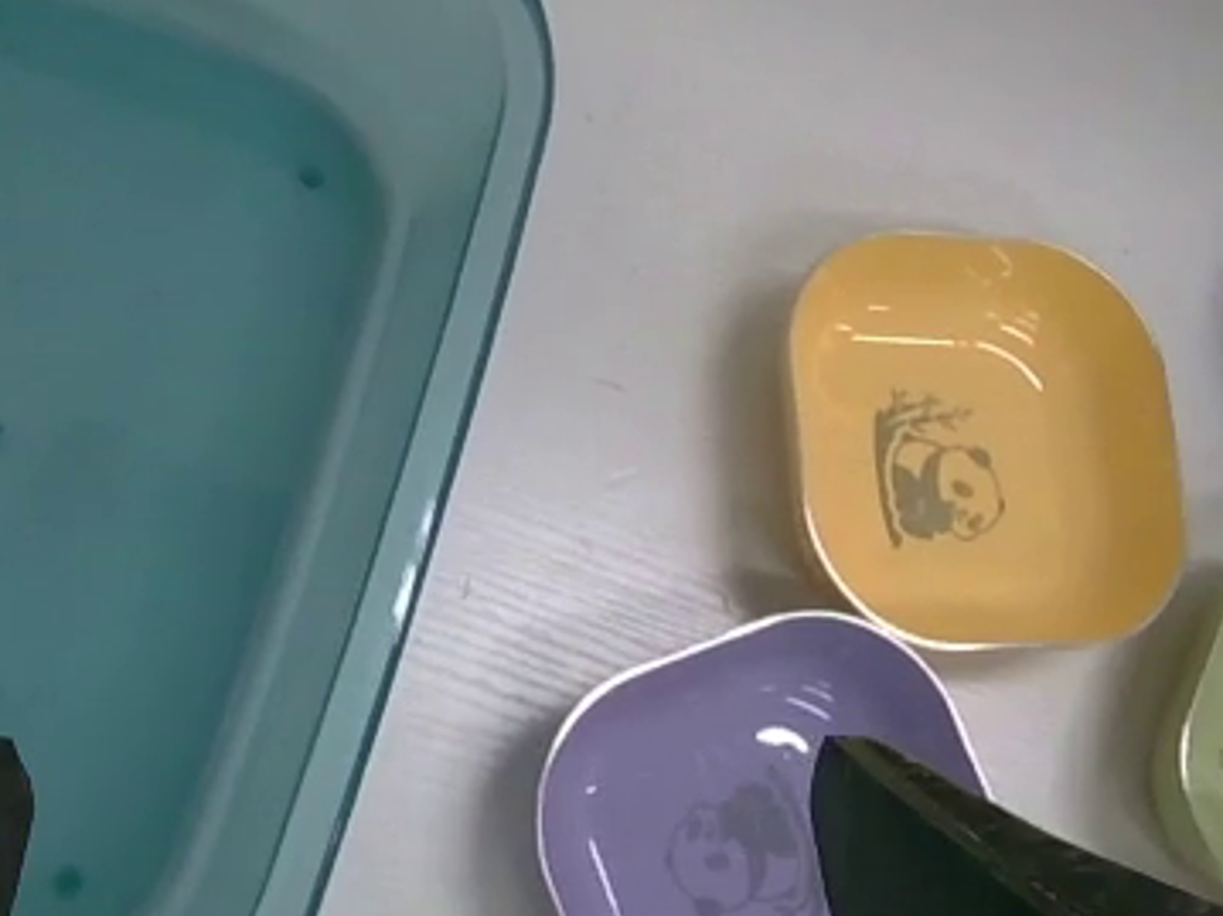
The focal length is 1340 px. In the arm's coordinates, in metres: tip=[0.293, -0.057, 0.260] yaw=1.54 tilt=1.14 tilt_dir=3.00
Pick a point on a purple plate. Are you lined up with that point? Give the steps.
Purple plate: at (679, 863)
Spot straight below the gripper: (267, 859)
Offset right in the picture ≈ 0.134 m
Offset up in the picture ≈ 0.005 m
Picture right, in the arm's axes = (cos(yaw), sin(yaw)) = (cos(1.54), sin(1.54)) = (0.031, 1.000)
Picture up, in the arm's axes = (-sin(yaw), cos(yaw)) = (-1.000, 0.031)
Move = offset right × picture right + offset up × picture up = 0.134 × (0.031, 1.000) + 0.005 × (-1.000, 0.031) = (-0.001, 0.134) m
New position = tip + move = (0.293, -0.057) + (-0.001, 0.134) = (0.292, 0.077) m
Distance to move = √((-0.001)² + 0.134²) = 0.134 m
Lined up (within 0.02 m)? 0.134 ≥ 0.02, so no
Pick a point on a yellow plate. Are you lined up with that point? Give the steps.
Yellow plate: at (982, 427)
Spot straight below the gripper: (267, 859)
Offset right in the picture ≈ 0.255 m
Offset up in the picture ≈ 0.160 m
Picture right, in the arm's axes = (cos(yaw), sin(yaw)) = (cos(1.54), sin(1.54)) = (0.031, 1.000)
Picture up, in the arm's axes = (-sin(yaw), cos(yaw)) = (-1.000, 0.031)
Move = offset right × picture right + offset up × picture up = 0.255 × (0.031, 1.000) + 0.160 × (-1.000, 0.031) = (-0.152, 0.260) m
New position = tip + move = (0.293, -0.057) + (-0.152, 0.260) = (0.141, 0.203) m
Distance to move = √((-0.152)² + 0.260²) = 0.301 m
Lined up (within 0.02 m)? 0.301 ≥ 0.02, so no
